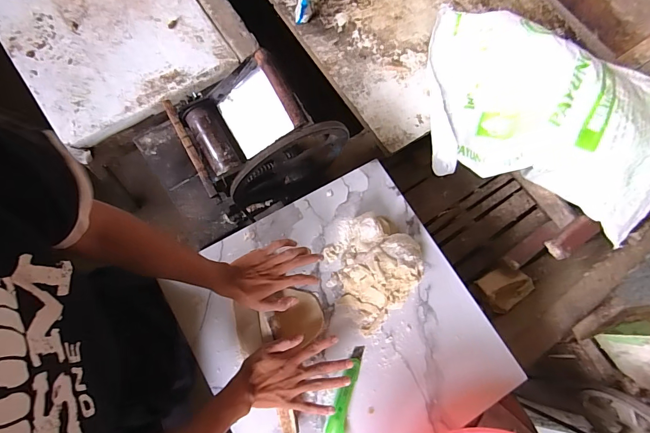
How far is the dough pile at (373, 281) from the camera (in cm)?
63.6
